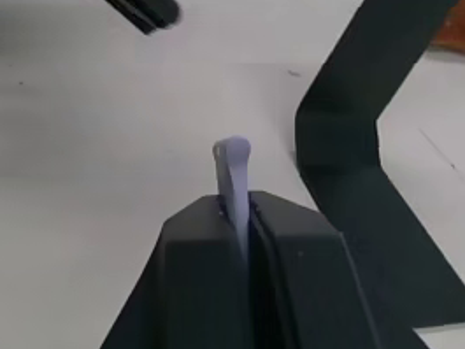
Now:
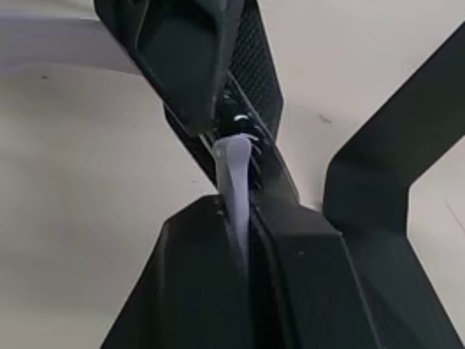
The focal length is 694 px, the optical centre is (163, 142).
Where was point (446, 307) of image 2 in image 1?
[426, 226]
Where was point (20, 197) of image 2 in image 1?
[10, 194]
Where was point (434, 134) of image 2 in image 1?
[387, 69]
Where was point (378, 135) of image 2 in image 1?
[335, 80]
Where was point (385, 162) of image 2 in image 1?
[347, 103]
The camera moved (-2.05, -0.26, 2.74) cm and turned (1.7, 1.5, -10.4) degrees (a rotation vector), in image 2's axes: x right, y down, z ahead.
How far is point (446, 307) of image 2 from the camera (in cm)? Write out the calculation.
In image 1: (426, 226)
Lens distortion: small
Corrected for the turn = (426, 226) rotated by (-1.7, -1.5, 10.4) degrees = (386, 290)
Parallax in x = 386 - 446 = -60 px
Pixels from centre = 386 - 163 = 223 px
Depth = (focal length × move right - pixels from centre × move ahead) / parallax = (694 × (-2.05) - 223 × 2.74) / (-60) = (-1422.7 - 611.02) / (-60) = -2033.72 / (-60) = 33.9 cm
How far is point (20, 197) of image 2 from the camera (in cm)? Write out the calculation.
In image 1: (10, 194)
Lens distortion: small
Corrected for the turn = (10, 194) rotated by (-1.7, -1.5, 10.4) degrees = (-18, 185)
Parallax in x = -18 - 20 = -38 px
Pixels from centre = -18 - 163 = -181 px
Depth = (focal length × move right - pixels from centre × move ahead) / parallax = (694 × (-2.05) - (-181) × 2.74) / (-38) = (-1422.7 - (-495.94)) / (-38) = -926.76 / (-38) = 24.4 cm
